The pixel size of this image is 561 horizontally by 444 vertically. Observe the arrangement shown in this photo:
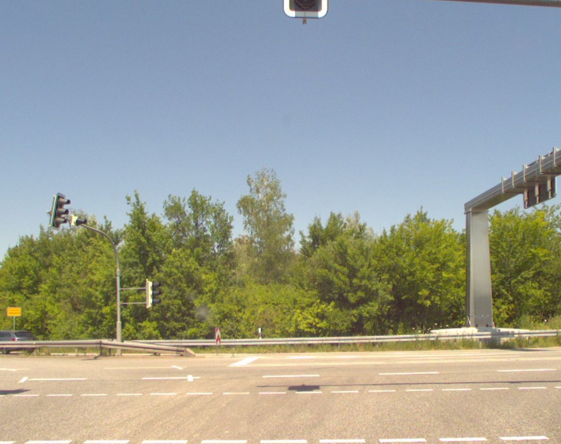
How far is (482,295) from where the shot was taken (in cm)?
2709

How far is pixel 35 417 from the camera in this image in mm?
6921

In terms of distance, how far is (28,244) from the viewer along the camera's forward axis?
44.0 metres

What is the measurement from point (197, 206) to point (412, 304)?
16801 mm

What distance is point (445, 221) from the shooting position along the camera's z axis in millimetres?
30430

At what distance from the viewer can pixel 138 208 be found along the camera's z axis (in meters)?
33.2

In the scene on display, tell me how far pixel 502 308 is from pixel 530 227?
17.9 feet

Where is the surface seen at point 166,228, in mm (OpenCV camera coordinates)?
(-8540, 573, 37324)

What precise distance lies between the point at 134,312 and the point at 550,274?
92.3ft

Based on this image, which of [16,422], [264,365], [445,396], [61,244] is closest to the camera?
[16,422]

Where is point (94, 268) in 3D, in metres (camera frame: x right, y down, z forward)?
(-13.14, 3.30, 34.85)

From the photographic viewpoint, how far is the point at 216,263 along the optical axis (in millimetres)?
35202

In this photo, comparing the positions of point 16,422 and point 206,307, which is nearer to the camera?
point 16,422

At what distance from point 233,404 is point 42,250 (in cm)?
4108

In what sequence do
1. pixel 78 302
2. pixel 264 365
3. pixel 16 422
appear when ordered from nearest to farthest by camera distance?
1. pixel 16 422
2. pixel 264 365
3. pixel 78 302

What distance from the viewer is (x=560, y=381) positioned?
366 inches

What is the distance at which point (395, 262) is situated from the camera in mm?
28918

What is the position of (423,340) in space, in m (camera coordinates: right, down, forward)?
(7.44, 6.00, 24.84)

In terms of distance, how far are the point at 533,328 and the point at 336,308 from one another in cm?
1204

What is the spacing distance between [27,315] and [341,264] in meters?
25.0

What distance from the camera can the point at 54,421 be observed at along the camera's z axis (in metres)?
6.66

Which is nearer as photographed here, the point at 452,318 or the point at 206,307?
the point at 206,307
